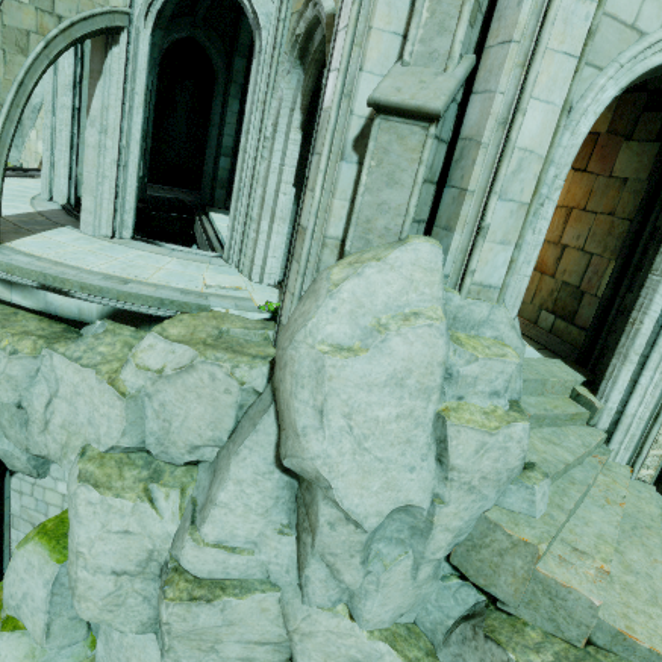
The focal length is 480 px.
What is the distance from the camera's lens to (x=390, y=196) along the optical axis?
536 centimetres

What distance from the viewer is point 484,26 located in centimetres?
544

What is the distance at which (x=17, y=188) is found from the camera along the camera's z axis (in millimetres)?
13720

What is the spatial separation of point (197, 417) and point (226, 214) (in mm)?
12656

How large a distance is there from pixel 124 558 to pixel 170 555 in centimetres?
76

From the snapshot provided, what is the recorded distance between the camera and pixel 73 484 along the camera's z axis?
674cm

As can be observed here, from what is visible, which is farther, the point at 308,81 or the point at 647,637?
the point at 308,81

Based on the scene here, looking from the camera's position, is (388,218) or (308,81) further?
(308,81)

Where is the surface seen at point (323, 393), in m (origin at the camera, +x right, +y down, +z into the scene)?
(-0.08, 0.59, 4.71)

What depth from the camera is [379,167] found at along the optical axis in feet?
17.5

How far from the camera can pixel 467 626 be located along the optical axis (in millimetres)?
5702

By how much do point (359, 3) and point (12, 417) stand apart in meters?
8.70

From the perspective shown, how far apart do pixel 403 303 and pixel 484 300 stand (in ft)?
3.70

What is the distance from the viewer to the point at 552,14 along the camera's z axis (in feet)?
14.8

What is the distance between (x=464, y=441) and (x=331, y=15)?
5671mm

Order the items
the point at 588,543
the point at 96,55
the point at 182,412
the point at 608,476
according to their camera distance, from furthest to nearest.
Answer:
the point at 96,55 → the point at 608,476 → the point at 182,412 → the point at 588,543

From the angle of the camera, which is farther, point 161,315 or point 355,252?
point 161,315

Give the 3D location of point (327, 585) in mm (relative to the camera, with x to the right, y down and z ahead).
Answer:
(-39, 2927, 5702)

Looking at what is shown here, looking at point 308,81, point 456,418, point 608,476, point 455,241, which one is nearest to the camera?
point 456,418

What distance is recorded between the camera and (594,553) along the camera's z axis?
18.7 feet

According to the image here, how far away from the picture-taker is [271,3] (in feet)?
30.1

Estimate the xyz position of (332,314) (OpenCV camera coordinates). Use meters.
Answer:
(0.01, -0.18, 4.94)

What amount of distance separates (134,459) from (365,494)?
401cm
